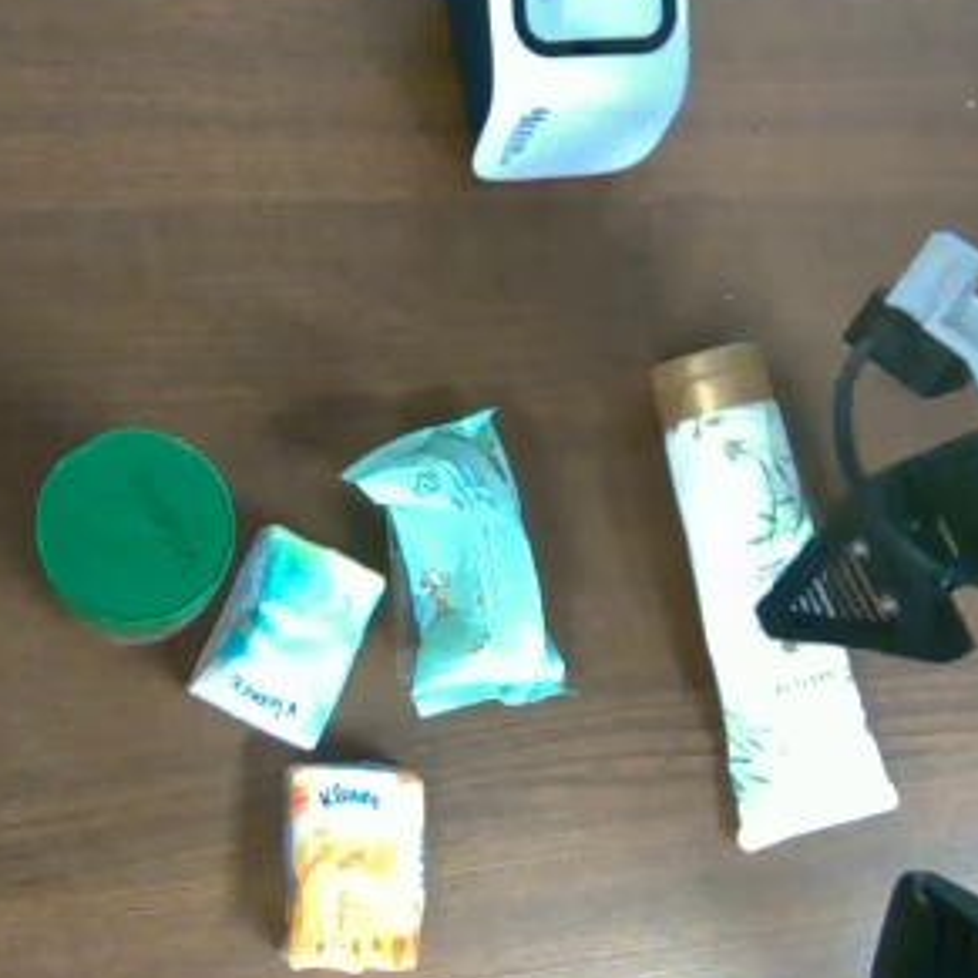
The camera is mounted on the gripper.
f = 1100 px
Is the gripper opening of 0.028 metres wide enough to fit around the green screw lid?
no
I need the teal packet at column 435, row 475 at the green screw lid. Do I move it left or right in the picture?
left
